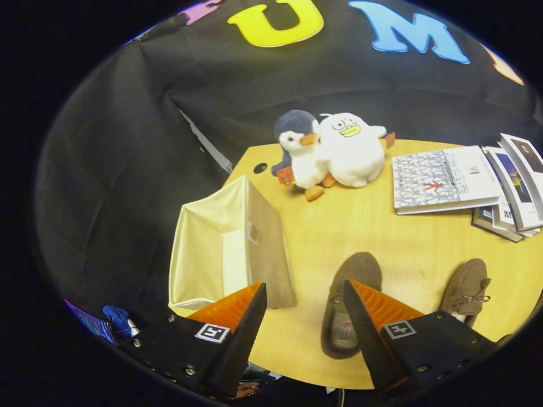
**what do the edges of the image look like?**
dark and rounded, like a fisheye view

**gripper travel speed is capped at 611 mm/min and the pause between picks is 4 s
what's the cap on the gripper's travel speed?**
it's capped at 611 mm/min.

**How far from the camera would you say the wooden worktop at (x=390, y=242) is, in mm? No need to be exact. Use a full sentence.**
The picture puts the wooden worktop at (x=390, y=242) at a depth of 306 mm.

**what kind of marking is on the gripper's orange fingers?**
each one has a square black and white tag on it.

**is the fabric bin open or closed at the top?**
it's open at the top.

